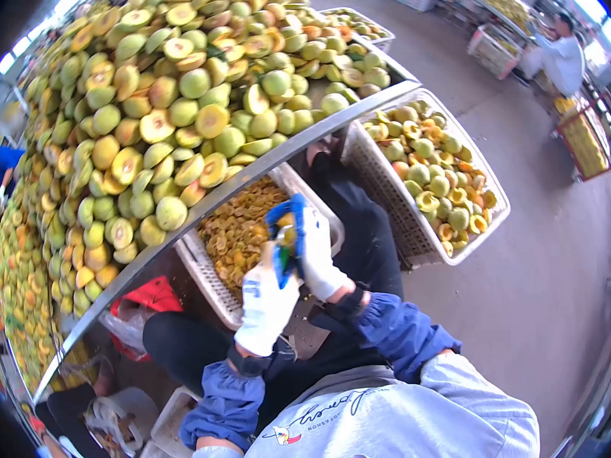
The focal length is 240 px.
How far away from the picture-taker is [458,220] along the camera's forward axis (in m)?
0.541

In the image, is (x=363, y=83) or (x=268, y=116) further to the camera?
(x=363, y=83)

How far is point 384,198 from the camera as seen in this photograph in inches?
27.75

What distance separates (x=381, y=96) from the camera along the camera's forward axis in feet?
1.409

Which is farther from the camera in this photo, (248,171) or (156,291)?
(156,291)

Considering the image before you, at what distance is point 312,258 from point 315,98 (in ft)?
1.374

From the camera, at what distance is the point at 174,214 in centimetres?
34.2

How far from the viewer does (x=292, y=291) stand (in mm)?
316

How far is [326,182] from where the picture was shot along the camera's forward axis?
0.639m

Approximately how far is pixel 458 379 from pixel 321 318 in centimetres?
23.0

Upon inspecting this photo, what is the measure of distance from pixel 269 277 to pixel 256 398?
189mm

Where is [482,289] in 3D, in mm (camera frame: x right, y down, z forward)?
(650, 224, 666)

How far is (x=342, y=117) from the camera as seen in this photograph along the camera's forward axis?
16.13 inches

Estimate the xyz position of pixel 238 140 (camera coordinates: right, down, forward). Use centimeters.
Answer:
(-12.3, -16.0, 39.3)

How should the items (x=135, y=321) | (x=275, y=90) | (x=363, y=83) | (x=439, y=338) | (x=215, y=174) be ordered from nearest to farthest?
(x=439, y=338)
(x=215, y=174)
(x=275, y=90)
(x=363, y=83)
(x=135, y=321)

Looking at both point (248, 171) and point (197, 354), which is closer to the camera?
point (248, 171)

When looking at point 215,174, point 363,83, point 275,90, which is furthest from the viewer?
point 363,83

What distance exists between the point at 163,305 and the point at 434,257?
805 mm

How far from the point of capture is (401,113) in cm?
65.2

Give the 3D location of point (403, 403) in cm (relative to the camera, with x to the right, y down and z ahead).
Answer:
(11.3, 20.8, 20.4)

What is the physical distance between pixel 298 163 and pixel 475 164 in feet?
2.142

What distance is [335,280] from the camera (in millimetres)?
326

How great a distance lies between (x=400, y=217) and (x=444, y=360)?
478 millimetres
